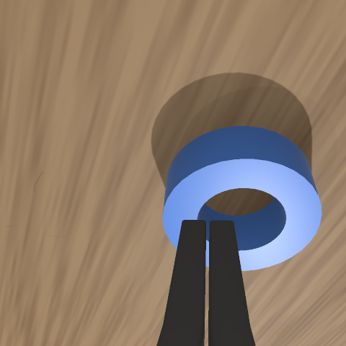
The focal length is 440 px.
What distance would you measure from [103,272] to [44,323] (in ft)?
0.189

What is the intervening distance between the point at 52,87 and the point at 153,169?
0.047 metres

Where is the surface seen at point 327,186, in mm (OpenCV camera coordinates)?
(61, 6, 169)

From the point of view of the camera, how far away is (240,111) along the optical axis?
150 mm

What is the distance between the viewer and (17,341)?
9.99 inches

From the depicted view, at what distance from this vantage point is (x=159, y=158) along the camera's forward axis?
16.5 centimetres

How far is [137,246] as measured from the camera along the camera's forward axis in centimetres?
19.7

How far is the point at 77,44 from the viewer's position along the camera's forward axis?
13.8cm

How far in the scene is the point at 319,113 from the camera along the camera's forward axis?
14.9 centimetres

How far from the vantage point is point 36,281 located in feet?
0.712

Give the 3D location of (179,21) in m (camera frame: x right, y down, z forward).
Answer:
(0.002, -0.045, 0.132)

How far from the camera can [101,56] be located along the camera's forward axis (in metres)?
0.140

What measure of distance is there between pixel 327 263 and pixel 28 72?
5.85 inches

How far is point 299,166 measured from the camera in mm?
146

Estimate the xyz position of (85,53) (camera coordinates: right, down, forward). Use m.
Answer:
(-0.028, -0.038, 0.140)
